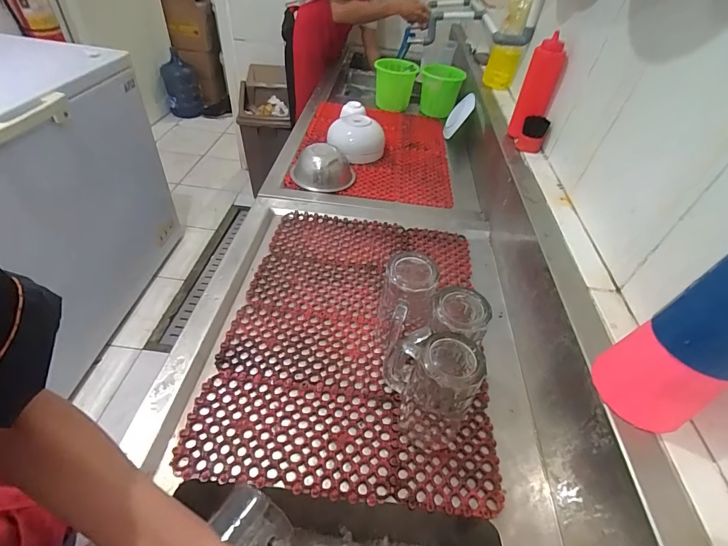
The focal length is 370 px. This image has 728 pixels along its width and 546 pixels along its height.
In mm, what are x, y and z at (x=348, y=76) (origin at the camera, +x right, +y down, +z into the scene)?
(-74, -916, 1726)

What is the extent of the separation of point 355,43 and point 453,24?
463mm

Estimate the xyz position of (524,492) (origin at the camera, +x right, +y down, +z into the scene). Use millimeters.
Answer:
(211, 289, 488)

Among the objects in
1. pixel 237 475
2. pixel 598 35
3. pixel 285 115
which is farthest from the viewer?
pixel 285 115

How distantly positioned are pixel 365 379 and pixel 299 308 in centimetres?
18.4

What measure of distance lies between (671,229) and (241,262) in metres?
0.682

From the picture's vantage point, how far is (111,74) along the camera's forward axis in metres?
1.505

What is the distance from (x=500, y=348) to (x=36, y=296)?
24.61 inches

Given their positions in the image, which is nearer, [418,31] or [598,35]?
[598,35]

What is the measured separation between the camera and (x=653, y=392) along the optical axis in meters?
0.360

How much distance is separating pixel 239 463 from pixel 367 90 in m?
1.731

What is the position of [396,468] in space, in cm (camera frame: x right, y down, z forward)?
(4.3, 25.7, 48.6)

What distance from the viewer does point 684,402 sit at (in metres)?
0.359

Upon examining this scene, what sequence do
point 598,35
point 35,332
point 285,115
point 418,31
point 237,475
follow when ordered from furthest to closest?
point 285,115 → point 418,31 → point 598,35 → point 237,475 → point 35,332

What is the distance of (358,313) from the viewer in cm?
67.4

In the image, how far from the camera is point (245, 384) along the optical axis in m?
0.555

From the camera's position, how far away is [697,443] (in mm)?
376

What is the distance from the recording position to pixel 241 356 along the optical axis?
0.589 meters

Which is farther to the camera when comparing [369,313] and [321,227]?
[321,227]

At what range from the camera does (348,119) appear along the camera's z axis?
107.0 cm

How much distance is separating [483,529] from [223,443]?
45.3cm

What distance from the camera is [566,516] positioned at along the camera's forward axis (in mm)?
457

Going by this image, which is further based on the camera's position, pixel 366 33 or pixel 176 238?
pixel 176 238
